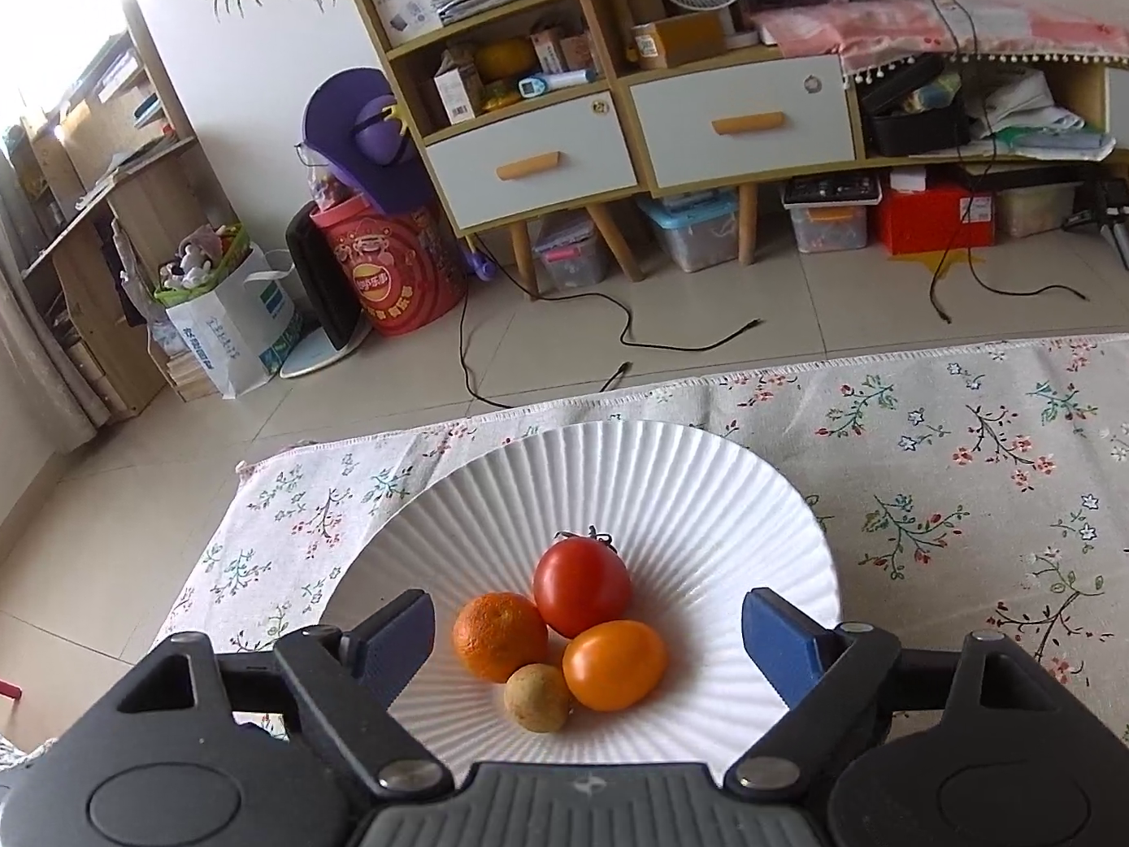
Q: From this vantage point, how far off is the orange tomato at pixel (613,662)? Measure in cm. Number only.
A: 20.0
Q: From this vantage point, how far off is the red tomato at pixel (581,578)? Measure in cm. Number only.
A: 22.2
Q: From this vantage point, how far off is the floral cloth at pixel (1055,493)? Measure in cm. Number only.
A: 21.6
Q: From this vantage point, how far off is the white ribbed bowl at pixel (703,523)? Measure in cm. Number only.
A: 23.9
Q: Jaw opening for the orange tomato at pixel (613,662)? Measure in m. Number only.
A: 0.037
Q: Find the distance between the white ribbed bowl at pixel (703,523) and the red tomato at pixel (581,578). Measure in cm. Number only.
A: 5.5
